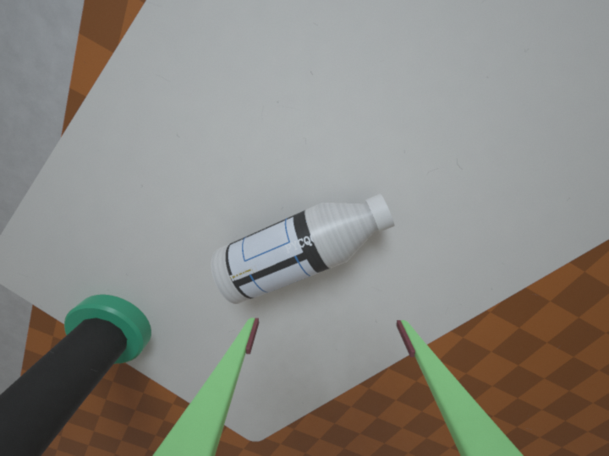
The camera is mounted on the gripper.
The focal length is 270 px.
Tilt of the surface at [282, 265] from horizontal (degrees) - 4 degrees
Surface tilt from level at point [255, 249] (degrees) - 49 degrees
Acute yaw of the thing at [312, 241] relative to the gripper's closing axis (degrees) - 26 degrees
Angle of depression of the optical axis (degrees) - 67 degrees
